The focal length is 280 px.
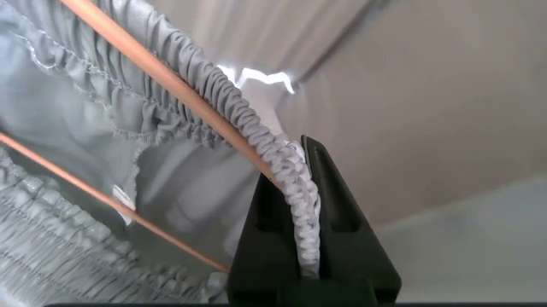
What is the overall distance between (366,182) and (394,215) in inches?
7.32

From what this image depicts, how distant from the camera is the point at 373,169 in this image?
3.977 feet

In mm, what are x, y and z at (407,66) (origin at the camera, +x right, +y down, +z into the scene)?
(538, -342, 1080)

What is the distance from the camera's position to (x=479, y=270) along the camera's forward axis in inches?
35.61

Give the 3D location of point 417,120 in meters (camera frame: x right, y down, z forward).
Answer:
(0.563, -0.122, 1.052)

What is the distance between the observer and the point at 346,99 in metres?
1.33

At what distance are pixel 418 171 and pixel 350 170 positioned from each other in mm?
321

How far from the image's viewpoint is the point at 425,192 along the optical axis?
3.390 feet

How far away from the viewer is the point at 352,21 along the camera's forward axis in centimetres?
131.8

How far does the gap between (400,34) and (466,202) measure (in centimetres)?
68.9

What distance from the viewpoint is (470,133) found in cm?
91.1

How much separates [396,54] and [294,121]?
2.146ft

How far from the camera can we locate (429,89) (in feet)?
3.32

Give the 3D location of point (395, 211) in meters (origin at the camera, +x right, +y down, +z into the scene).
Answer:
(0.512, 0.246, 1.129)

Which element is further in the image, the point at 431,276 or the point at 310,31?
the point at 310,31

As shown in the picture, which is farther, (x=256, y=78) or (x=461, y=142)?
(x=256, y=78)

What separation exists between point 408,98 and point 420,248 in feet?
1.92

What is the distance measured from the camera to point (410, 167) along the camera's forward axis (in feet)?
3.53

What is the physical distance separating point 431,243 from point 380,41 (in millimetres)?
847

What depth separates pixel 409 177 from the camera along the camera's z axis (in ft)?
3.54
